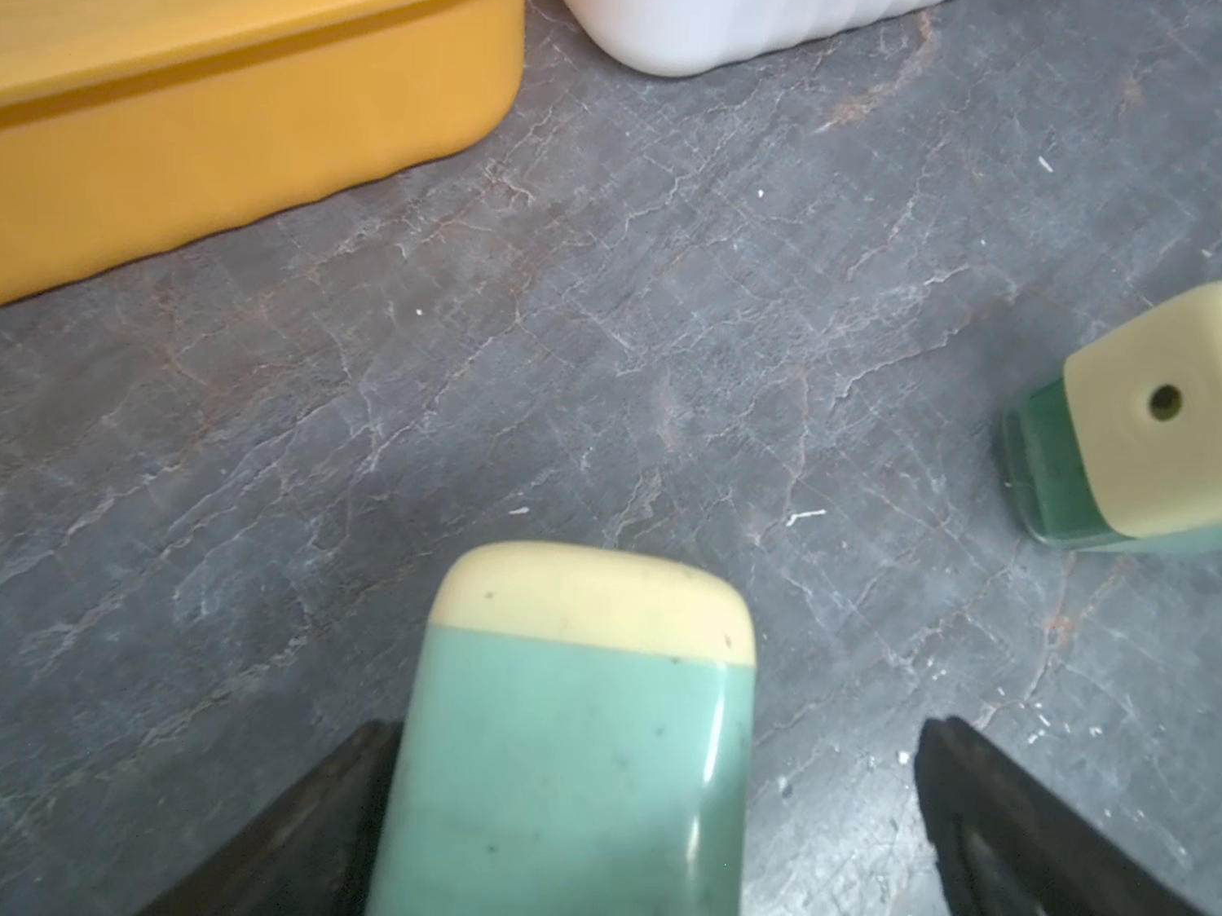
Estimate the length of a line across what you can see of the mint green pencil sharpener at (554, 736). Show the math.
True span ≈ 5.1 cm
Edge pixels: (405, 725), (749, 751)
Span in pixels = sqrt((749 - 405)^2 + (751 - 725)^2) = 345 px
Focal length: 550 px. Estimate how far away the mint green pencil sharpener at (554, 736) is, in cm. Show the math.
Distance = focal length * true span / span in pixels = 550 * 5.1 / 345 = 8.1 cm
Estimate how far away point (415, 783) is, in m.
0.075
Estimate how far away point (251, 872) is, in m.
0.063
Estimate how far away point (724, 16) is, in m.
0.201
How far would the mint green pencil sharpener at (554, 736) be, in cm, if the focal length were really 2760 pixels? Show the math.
Distance = focal length * true span / span in pixels = 2760 * 5.1 / 345 = 40.8 cm
